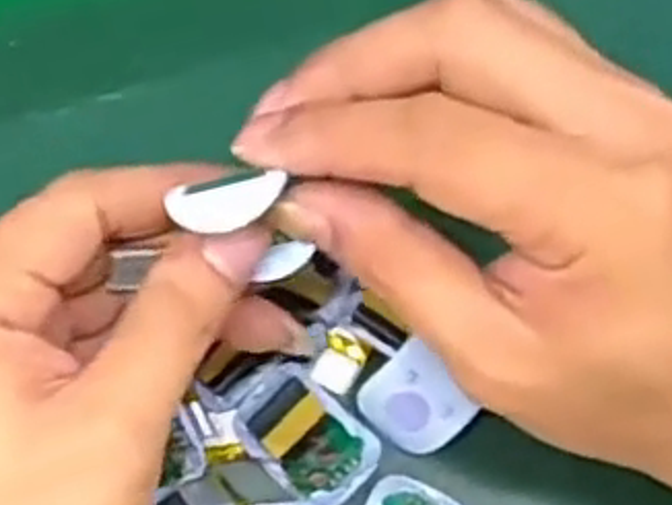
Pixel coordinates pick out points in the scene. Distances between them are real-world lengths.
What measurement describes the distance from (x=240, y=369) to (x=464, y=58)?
0.13 meters

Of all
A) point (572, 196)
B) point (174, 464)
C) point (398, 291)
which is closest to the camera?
point (572, 196)

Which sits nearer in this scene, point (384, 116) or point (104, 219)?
point (384, 116)

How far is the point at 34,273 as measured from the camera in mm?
273

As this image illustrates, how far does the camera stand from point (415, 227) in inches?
10.93

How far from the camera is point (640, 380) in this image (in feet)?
0.88

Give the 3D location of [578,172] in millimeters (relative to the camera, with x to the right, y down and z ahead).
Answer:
(51, -17, 251)

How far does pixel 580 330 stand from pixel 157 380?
9.6 centimetres

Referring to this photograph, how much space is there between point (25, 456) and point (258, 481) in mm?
118

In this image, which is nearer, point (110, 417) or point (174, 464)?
point (110, 417)

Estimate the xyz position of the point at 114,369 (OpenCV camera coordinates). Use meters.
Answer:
(-0.050, 0.027, 0.269)

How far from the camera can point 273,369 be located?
36.1 centimetres

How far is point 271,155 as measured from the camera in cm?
27.1

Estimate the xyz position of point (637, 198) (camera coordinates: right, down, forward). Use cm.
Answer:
(6.4, -1.1, 25.3)

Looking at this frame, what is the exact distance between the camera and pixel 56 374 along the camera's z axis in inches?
10.59

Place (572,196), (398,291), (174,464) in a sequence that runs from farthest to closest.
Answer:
(174,464)
(398,291)
(572,196)

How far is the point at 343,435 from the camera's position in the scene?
1.196 feet

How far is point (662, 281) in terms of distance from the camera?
261 millimetres

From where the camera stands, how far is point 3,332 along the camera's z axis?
266 mm

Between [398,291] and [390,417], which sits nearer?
[398,291]

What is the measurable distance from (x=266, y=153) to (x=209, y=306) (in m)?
0.04

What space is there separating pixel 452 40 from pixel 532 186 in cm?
4.0
